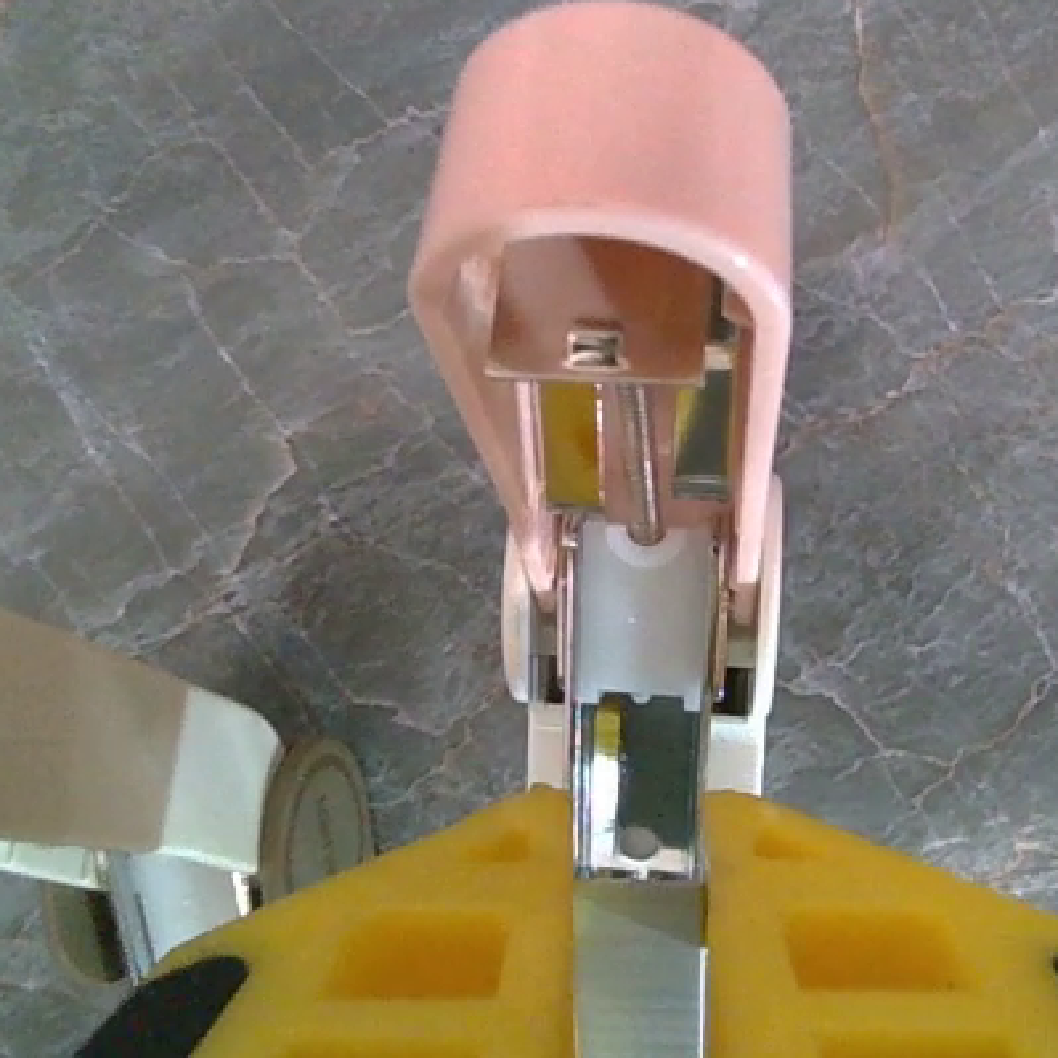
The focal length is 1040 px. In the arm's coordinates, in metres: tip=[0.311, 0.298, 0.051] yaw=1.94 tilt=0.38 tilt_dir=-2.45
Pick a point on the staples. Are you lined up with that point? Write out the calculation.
Staples: pixel (643, 982)
Going straight down, the gripper lands at: (666, 788)
Error right in the picture ≈ -0.001 m
Error up in the picture ≈ -0.013 m
Picture right, in the arm's axes = (cos(yaw), sin(yaw)) = (cos(1.94), sin(1.94)) = (-0.361, 0.933)
Picture up, in the arm's axes = (-sin(yaw), cos(yaw)) = (-0.933, -0.361)
Move = error right * picture right + error up * picture up = -0.001 * (-0.361, 0.933) + (-0.013) * (-0.933, -0.361) = (0.012, 0.004) m
New position = tip + move = (0.311, 0.298) + (0.012, 0.004) = (0.323, 0.302) m
Distance to move = sqrt(0.012^2 + 0.004^2) = 0.013 m
Lined up (within 0.02 m)? 0.013 < 0.02, so yes
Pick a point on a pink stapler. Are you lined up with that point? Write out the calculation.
Pink stapler: pixel (613, 226)
Going straight down, the gripper lands at: (666, 788)
Error right in the picture ≈ 0.003 m
Error up in the picture ≈ 0.049 m
Picture right, in the arm's axes = (cos(yaw), sin(yaw)) = (cos(1.94), sin(1.94)) = (-0.361, 0.933)
Picture up, in the arm's axes = (-sin(yaw), cos(yaw)) = (-0.933, -0.361)
Move = error right * picture right + error up * picture up = 0.003 * (-0.361, 0.933) + 0.049 * (-0.933, -0.361) = (-0.047, -0.015) m
New position = tip + move = (0.311, 0.298) + (-0.047, -0.015) = (0.264, 0.283) m
Distance to move = sqrt((-0.047)^2 + (-0.015)^2) = 0.049 m
Lined up (within 0.02 m)? 0.049 >= 0.02, so no
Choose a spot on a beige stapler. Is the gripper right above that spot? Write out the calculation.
Beige stapler: pixel (3, 717)
Going straight down, the gripper lands at: (666, 788)
Error right in the picture ≈ -0.043 m
Error up in the picture ≈ 0.019 m
Picture right, in the arm's axes = (cos(yaw), sin(yaw)) = (cos(1.94), sin(1.94)) = (-0.361, 0.933)
Picture up, in the arm's axes = (-sin(yaw), cos(yaw)) = (-0.933, -0.361)
Move = error right * picture right + error up * picture up = -0.043 * (-0.361, 0.933) + 0.019 * (-0.933, -0.361) = (-0.002, -0.047) m
New position = tip + move = (0.311, 0.298) + (-0.002, -0.047) = (0.309, 0.251) m
Distance to move = sqrt((-0.002)^2 + (-0.047)^2) = 0.047 m
Lined up (within 0.02 m)? 0.047 >= 0.02, so no
